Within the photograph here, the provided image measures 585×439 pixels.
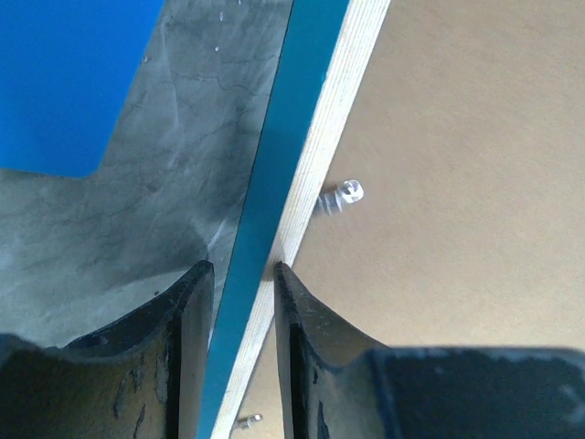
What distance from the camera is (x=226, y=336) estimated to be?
0.593ft

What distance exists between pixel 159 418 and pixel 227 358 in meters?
0.122

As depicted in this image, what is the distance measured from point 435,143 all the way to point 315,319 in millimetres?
98

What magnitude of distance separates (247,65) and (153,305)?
2.75 inches

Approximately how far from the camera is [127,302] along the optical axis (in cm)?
13.9

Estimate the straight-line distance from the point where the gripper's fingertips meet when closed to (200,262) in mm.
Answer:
18

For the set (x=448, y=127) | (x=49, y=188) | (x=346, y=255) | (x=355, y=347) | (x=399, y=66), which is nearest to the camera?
(x=355, y=347)

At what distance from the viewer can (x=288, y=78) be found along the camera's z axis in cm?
11.8

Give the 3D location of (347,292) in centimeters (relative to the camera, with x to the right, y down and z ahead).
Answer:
(2.7, 3.6, 19.6)

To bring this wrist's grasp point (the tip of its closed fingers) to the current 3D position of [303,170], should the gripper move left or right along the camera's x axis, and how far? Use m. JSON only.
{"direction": "right", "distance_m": 0.022}

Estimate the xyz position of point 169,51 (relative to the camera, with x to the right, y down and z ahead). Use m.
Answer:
(-0.030, -0.041, 0.094)

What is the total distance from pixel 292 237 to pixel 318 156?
1.38 inches

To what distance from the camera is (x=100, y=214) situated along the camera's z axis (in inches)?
4.32

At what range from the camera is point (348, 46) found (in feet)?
0.368

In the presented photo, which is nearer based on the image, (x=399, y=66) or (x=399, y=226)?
(x=399, y=66)

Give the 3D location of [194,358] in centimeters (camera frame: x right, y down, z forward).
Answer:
(-2.7, 3.8, 10.5)

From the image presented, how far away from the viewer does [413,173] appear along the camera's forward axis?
0.533ft

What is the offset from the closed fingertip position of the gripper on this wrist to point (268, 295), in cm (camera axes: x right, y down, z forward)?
(0.9, 1.4, 1.8)

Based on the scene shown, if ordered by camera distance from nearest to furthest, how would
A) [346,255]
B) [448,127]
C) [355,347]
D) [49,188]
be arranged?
1. [355,347]
2. [49,188]
3. [448,127]
4. [346,255]

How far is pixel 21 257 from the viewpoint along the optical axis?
0.335 ft

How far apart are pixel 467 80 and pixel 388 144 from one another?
0.113 ft

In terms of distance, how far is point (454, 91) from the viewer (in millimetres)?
146

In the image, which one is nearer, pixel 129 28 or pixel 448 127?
pixel 129 28

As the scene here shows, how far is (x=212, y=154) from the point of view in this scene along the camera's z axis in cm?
12.2

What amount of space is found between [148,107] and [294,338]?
0.224 feet

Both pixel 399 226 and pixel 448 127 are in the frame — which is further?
pixel 399 226

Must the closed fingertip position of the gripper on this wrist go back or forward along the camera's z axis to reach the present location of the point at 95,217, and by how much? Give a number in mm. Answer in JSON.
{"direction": "back", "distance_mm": 39}
